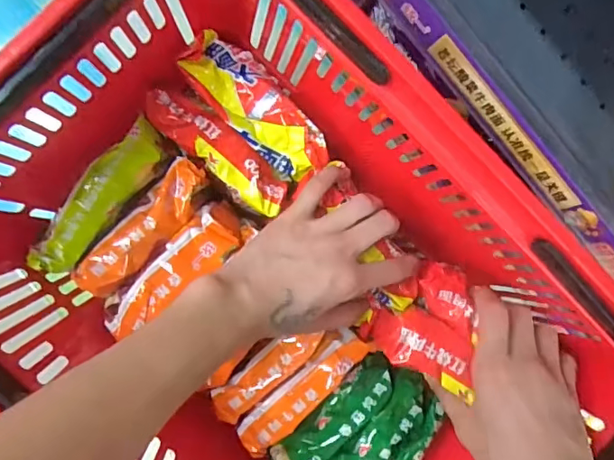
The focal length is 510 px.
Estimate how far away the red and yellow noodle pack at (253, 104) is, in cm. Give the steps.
Edges: (195, 40), (322, 167)
Real size ≈ 14.7 cm
Size in the image = √((322 − 195)² + (167 − 40)²) = 180 px
Distance from the camera = focal length × real size ÷ size in the image = 510 × 14.7 ÷ 180 = 41.6 cm
